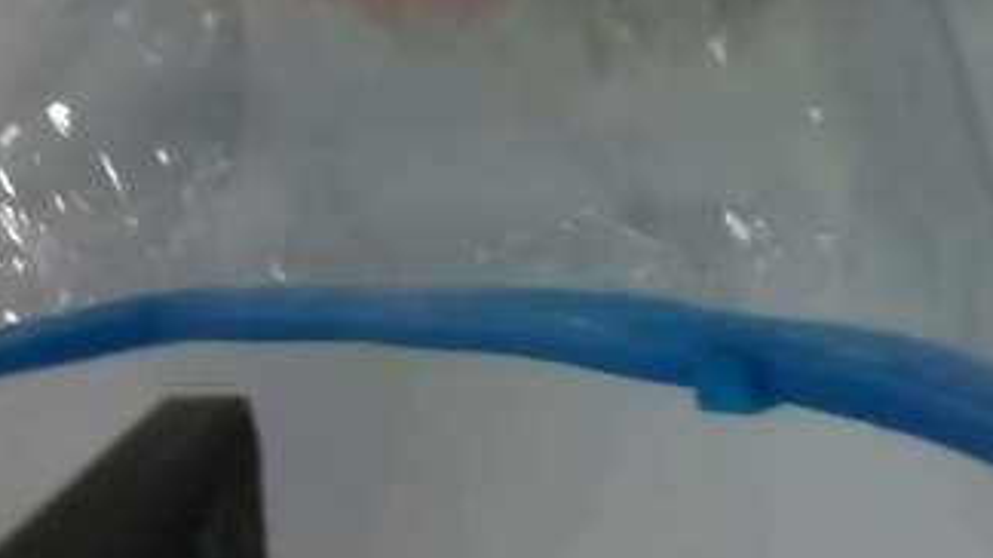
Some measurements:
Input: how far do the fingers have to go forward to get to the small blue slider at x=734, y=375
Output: Roughly 7 cm.
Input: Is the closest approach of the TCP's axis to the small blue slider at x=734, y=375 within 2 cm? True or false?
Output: False
